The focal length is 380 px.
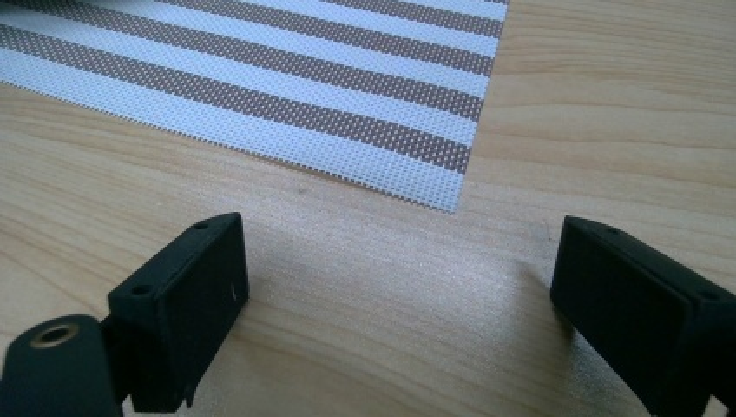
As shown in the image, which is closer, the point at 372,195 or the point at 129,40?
the point at 372,195

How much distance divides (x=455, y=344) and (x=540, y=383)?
0.071ft

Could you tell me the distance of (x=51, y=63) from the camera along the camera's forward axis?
5.59 inches

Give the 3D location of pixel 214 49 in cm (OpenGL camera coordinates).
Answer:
(-5.9, 6.2, -14.5)

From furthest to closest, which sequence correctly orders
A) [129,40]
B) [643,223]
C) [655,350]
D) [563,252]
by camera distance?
[129,40] → [643,223] → [563,252] → [655,350]

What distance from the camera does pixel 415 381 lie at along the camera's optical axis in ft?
0.30

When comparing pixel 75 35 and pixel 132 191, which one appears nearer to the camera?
pixel 132 191

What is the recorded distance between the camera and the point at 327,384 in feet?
0.29

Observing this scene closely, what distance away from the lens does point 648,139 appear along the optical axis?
0.415 ft

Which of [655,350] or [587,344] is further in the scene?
[587,344]

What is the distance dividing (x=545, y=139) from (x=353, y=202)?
6.8 centimetres

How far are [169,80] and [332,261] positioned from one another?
3.70 inches

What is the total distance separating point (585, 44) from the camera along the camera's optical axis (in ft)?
0.49

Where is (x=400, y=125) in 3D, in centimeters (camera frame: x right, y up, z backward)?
(1.1, 2.8, -12.8)

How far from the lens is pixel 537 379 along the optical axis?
9.1 cm

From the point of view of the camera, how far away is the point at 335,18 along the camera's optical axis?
0.508 feet

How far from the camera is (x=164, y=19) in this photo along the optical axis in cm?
15.4

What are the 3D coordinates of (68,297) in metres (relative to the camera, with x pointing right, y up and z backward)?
(-0.080, -0.024, -0.100)

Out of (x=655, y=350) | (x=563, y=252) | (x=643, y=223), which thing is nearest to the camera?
(x=655, y=350)

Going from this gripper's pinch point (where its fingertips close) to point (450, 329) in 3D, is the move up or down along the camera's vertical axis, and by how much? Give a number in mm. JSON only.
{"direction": "down", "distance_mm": 24}

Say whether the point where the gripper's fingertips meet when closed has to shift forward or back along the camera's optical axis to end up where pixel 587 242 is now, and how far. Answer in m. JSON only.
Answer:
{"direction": "back", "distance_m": 0.036}

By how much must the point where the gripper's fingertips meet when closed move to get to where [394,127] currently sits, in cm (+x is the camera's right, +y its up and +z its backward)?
(0.0, 3.4, -1.5)

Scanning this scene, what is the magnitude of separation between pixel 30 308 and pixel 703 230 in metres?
0.19

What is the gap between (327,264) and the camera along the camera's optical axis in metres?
0.10

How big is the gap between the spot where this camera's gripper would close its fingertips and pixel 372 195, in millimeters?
13

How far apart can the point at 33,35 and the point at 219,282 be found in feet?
0.50
